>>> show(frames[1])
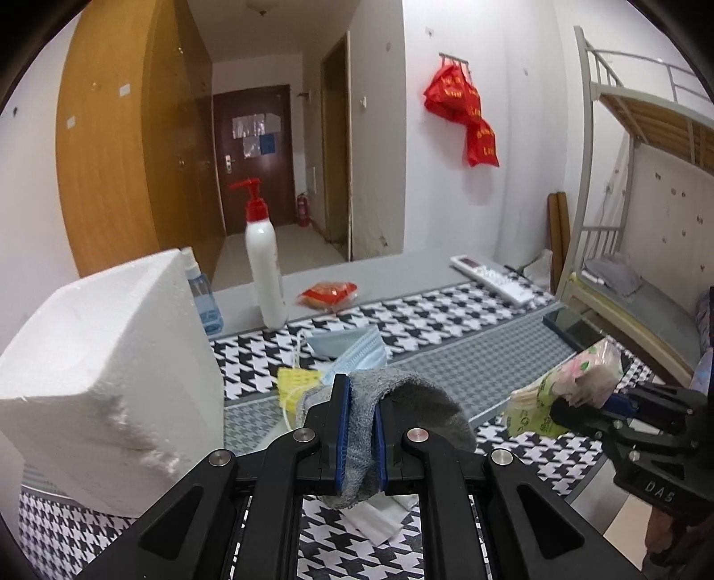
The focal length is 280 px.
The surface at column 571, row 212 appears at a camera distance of 1.70 meters.
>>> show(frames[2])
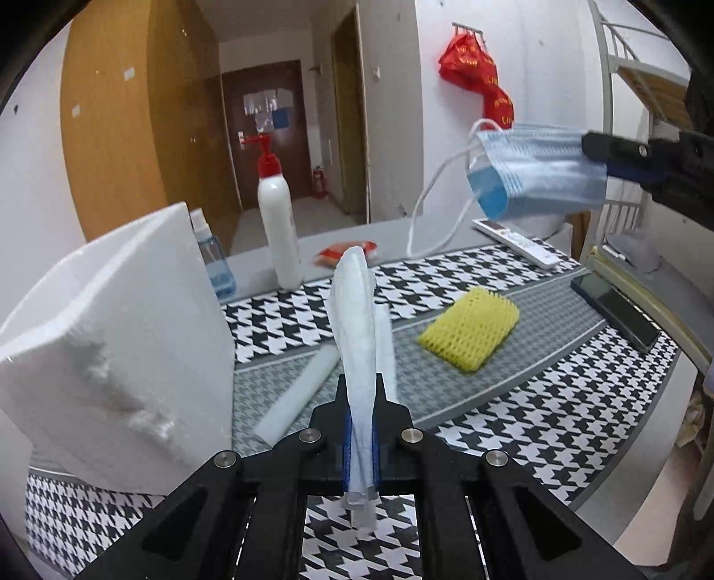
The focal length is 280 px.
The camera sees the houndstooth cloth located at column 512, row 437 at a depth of 0.17 meters.
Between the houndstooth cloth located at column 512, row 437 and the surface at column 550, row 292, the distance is 0.24 meters.
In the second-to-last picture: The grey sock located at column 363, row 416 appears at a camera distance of 0.09 meters.
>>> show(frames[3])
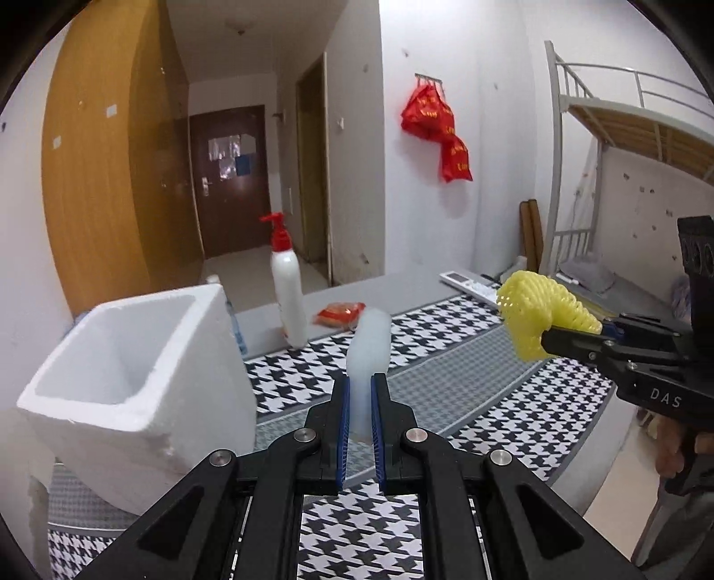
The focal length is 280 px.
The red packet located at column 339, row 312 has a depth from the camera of 0.46 meters.
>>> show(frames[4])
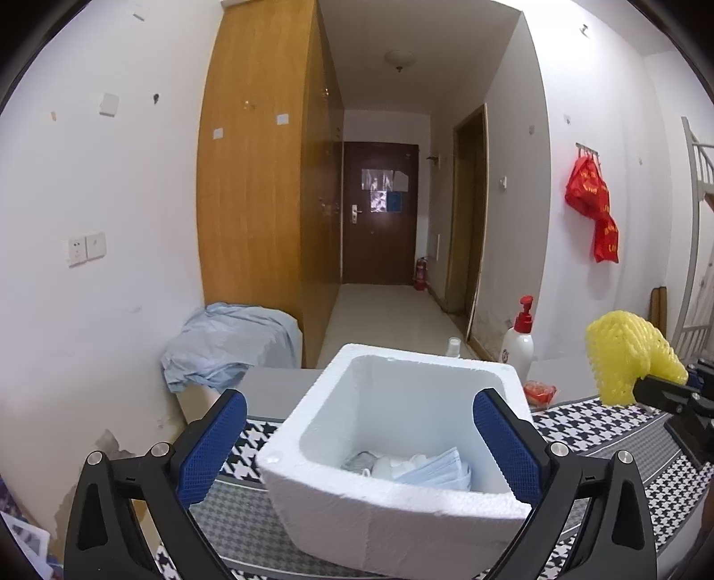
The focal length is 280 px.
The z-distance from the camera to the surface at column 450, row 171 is 2.56 meters.
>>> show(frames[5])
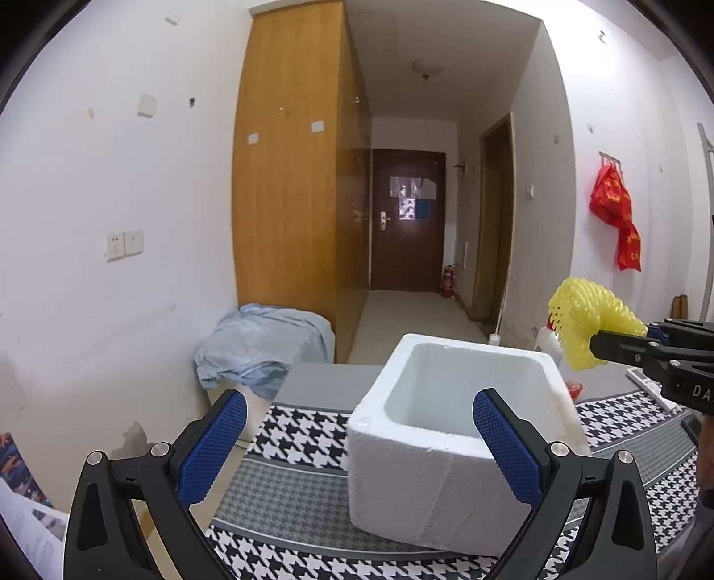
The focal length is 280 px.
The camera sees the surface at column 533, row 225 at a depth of 1.53 meters.
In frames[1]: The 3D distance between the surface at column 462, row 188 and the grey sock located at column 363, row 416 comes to 1.60 meters.
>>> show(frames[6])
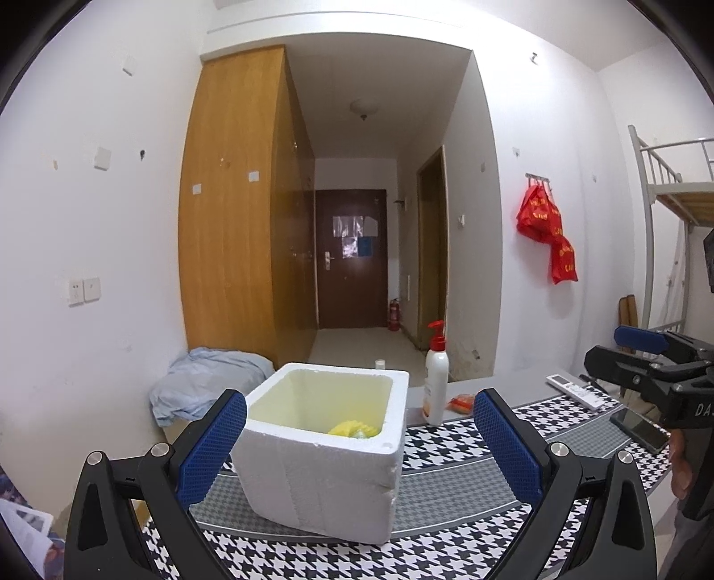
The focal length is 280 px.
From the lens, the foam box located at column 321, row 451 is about 0.21 meters away.
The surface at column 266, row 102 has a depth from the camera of 1.20 meters.
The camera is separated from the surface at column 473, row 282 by 1.75 meters.
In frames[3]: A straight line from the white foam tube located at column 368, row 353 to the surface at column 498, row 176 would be 2.08 meters long.
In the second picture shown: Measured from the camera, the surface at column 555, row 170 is 0.10 meters away.
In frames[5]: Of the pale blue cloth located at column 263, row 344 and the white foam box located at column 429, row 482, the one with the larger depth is the pale blue cloth.
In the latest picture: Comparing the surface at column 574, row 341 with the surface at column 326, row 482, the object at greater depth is the surface at column 574, row 341.
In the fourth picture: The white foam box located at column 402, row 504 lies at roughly 0.11 meters from the camera.
